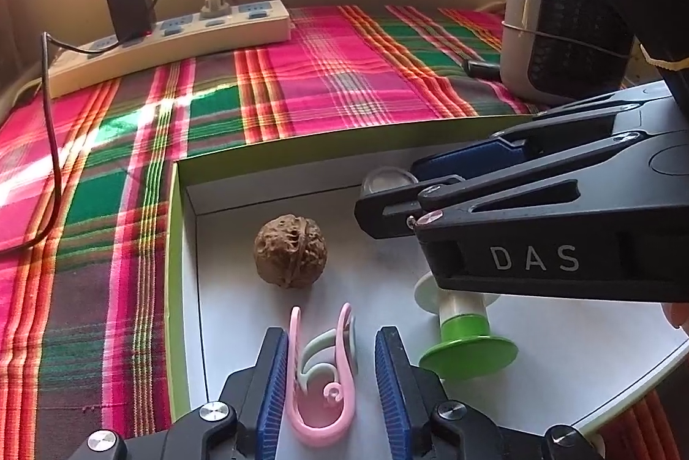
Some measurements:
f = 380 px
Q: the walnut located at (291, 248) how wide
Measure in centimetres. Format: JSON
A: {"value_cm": 2.7}
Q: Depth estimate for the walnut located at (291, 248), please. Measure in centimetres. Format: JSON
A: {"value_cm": 13.5}
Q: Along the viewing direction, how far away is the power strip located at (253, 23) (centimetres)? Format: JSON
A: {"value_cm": 29.8}
